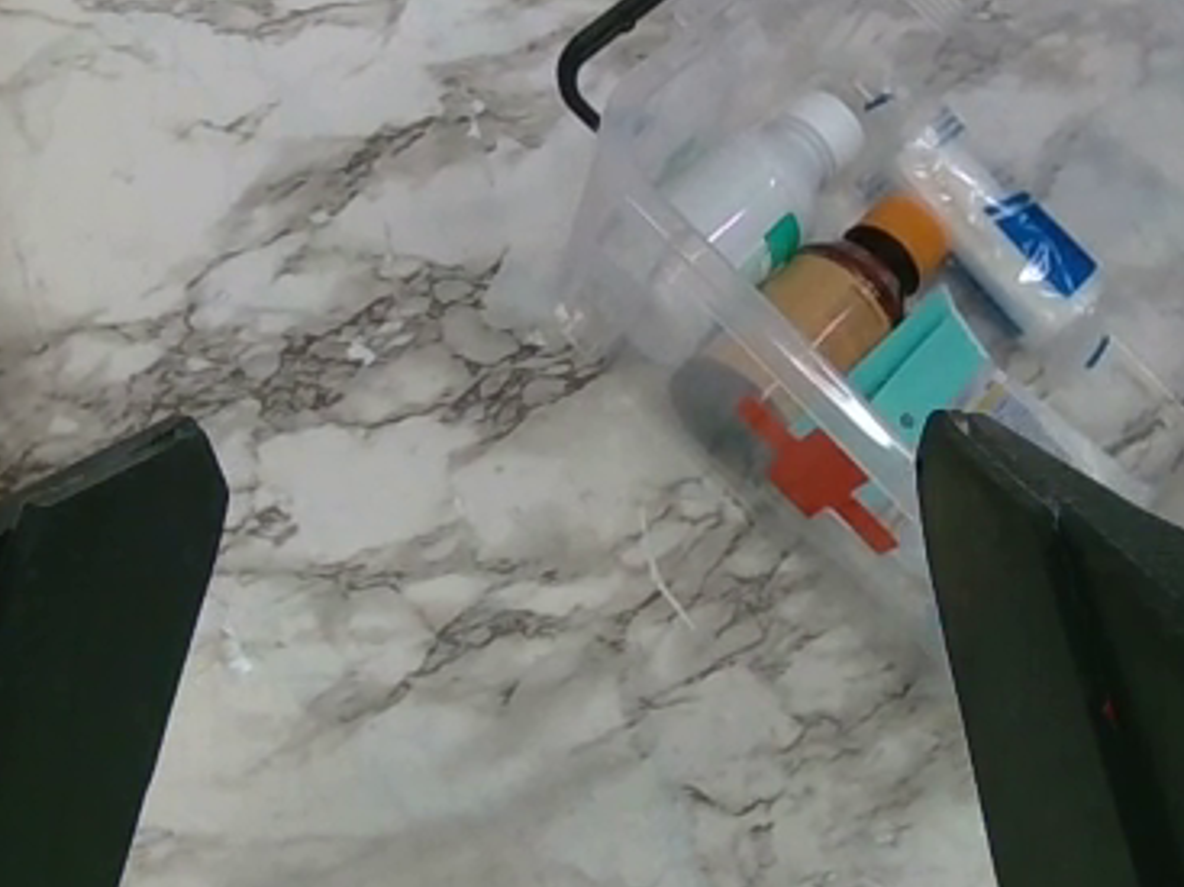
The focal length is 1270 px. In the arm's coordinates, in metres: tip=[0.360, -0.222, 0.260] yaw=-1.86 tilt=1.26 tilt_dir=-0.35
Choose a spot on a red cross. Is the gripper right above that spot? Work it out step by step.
Red cross: pixel (811, 466)
Where the gripper would land: (442, 650)
Gap right in the image: about 0.093 m
Gap up in the image: about 0.042 m
Image right, in the arm's axes = (cos(yaw), sin(yaw)) = (cos(-1.86), sin(-1.86)) = (-0.285, -0.958)
Image up, in the arm's axes = (-sin(yaw), cos(yaw)) = (0.958, -0.285)
Move = gap right * image right + gap up * image up = 0.093 * (-0.285, -0.958) + 0.042 * (0.958, -0.285) = (0.014, -0.101) m
Goal = tip + move = (0.360, -0.222) + (0.014, -0.101) = (0.374, -0.323) m
Distance to move = sqrt(0.014^2 + (-0.101)^2) = 0.102 m
Lined up (within 0.02 m)? 0.102 >= 0.02, so no
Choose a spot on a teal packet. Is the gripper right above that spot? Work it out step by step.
Teal packet: pixel (914, 369)
Where the gripper would land: (442, 650)
Gap right in the image: about 0.135 m
Gap up in the image: about 0.079 m
Image right, in the arm's axes = (cos(yaw), sin(yaw)) = (cos(-1.86), sin(-1.86)) = (-0.285, -0.958)
Image up, in the arm's axes = (-sin(yaw), cos(yaw)) = (0.958, -0.285)
Move = gap right * image right + gap up * image up = 0.135 * (-0.285, -0.958) + 0.079 * (0.958, -0.285) = (0.037, -0.152) m
Goal = tip + move = (0.360, -0.222) + (0.037, -0.152) = (0.397, -0.374) m
Distance to move = sqrt(0.037^2 + (-0.152)^2) = 0.156 m
Lined up (within 0.02 m)? 0.156 >= 0.02, so no
